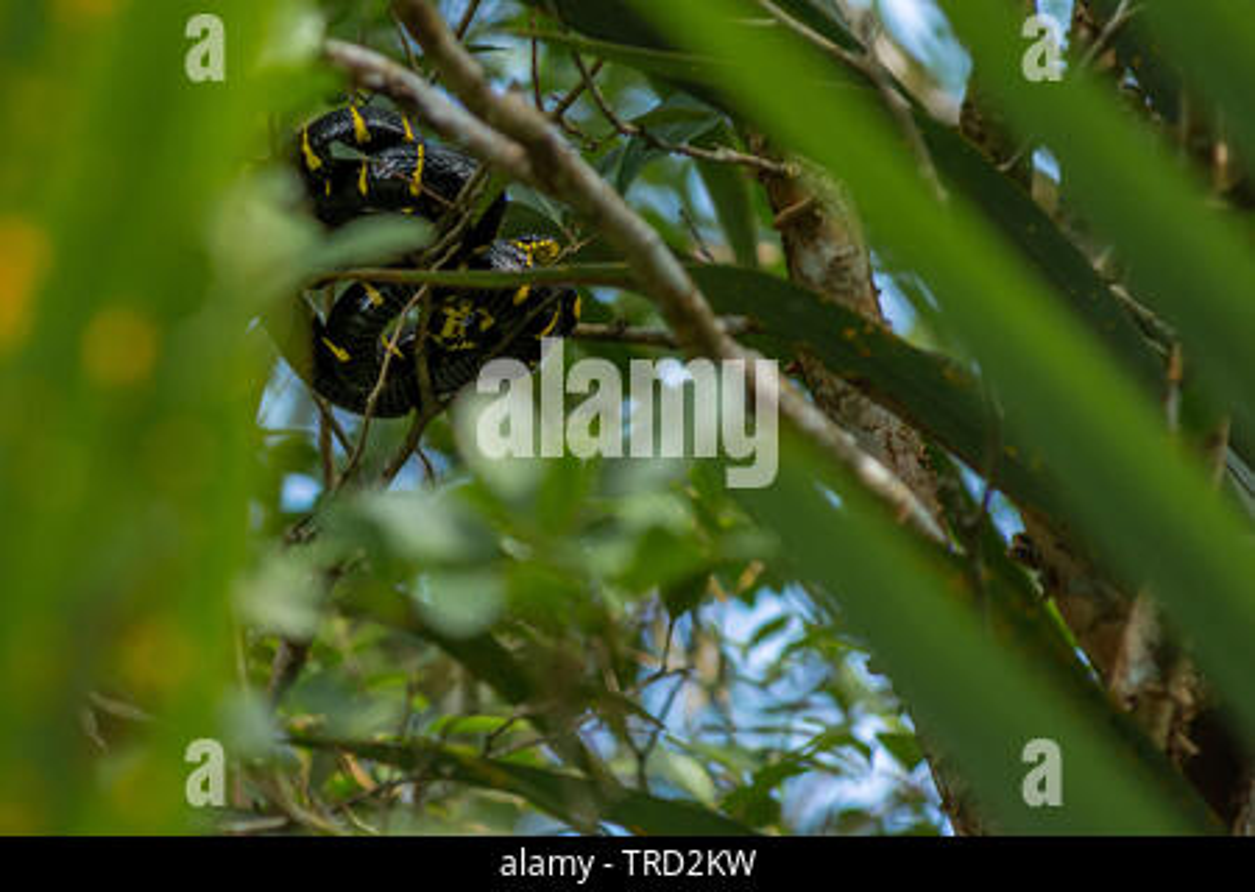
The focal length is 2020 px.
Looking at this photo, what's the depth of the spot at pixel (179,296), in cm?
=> Maybe 81.9 centimetres.
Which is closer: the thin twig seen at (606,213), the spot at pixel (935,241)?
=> The closer one is the spot at pixel (935,241).
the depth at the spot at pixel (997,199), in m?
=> The depth is 1.313 metres.
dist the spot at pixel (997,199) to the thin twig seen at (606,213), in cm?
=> About 34.5 centimetres.
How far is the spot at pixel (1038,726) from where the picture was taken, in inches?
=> Approximately 36.3 inches.
